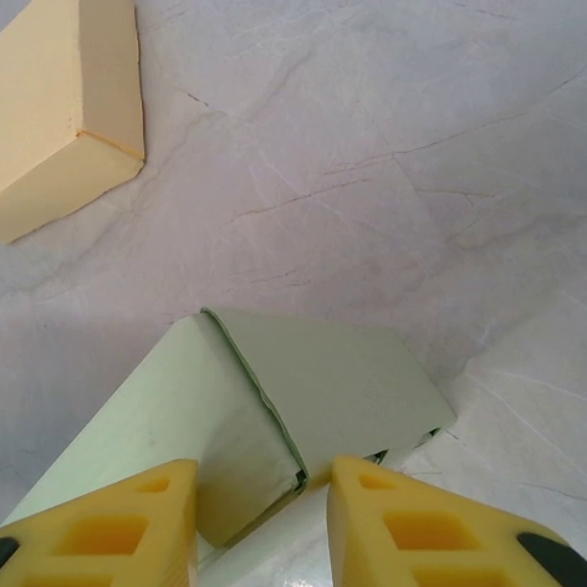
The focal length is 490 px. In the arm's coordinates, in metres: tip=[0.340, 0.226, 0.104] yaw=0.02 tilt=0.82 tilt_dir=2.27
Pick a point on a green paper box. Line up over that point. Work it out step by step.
Green paper box: at (337, 373)
Going straight down, the gripper lands at: (264, 484)
Gap right in the image: about 0.003 m
Gap up in the image: about 0.021 m
Image right, in the arm's axes = (cos(yaw), sin(yaw)) = (cos(0.02), sin(0.02)) = (1.000, 0.020)
Image up, in the arm's axes = (-sin(yaw), cos(yaw)) = (-0.020, 1.000)
Move = gap right * image right + gap up * image up = 0.003 * (1.000, 0.020) + 0.021 * (-0.020, 1.000) = (0.003, 0.021) m
Target = tip + move = (0.340, 0.226) + (0.003, 0.021) = (0.343, 0.247) m
Length of the move = sqrt(0.003^2 + 0.021^2) = 0.021 m
Already lined up (within 0.02 m)? 0.021 >= 0.02, so no
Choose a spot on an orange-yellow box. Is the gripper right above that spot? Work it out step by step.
Orange-yellow box: at (39, 118)
Going straight down, the gripper lands at: (264, 484)
Gap right in the image: about -0.176 m
Gap up in the image: about 0.156 m
Image right, in the arm's axes = (cos(yaw), sin(yaw)) = (cos(0.02), sin(0.02)) = (1.000, 0.020)
Image up, in the arm's axes = (-sin(yaw), cos(yaw)) = (-0.020, 1.000)
Move = gap right * image right + gap up * image up = -0.176 * (1.000, 0.020) + 0.156 * (-0.020, 1.000) = (-0.179, 0.152) m
Target = tip + move = (0.340, 0.226) + (-0.179, 0.152) = (0.161, 0.378) m
Length of the move = sqrt((-0.179)^2 + 0.152^2) = 0.235 m
Lined up (within 0.02 m)? 0.235 >= 0.02, so no
